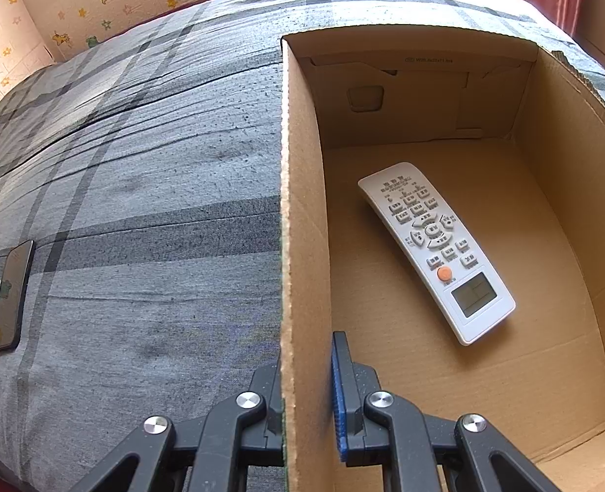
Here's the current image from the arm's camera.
Between the surface at (100, 271) and the surface at (182, 184), the more distant from the lens is the surface at (182, 184).
A string stretched from the surface at (78, 217) to the surface at (330, 185) would measure 29 cm.
Seen from the camera, the surface at (126, 185) lies at a depth of 30 cm.
The z-distance from the camera to the surface at (330, 185) is 24 cm.
Measured from the camera, the surface at (196, 150) is 30 cm away.
Between the surface at (78, 217) and the surface at (561, 219), the greater distance from the camera belongs to the surface at (78, 217).
